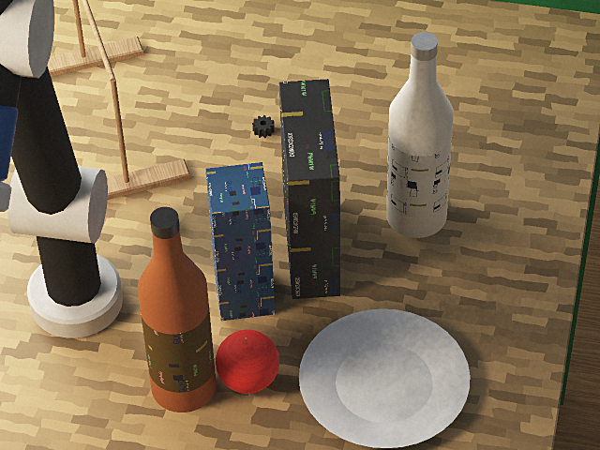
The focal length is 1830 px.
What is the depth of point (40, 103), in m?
1.854
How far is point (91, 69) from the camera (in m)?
2.475
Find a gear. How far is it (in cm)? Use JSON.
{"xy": [263, 127], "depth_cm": 238.0}
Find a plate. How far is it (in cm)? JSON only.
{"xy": [384, 378], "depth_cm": 212.8}
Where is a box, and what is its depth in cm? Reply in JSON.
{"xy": [310, 188], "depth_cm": 206.0}
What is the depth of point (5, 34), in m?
1.659
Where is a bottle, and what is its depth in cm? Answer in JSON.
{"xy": [175, 321], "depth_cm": 197.5}
